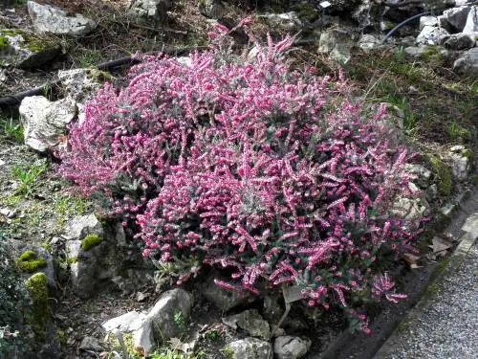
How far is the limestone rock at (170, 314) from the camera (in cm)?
315.2
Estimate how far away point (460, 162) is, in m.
5.05
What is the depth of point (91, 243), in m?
3.37
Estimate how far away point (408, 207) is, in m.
4.18
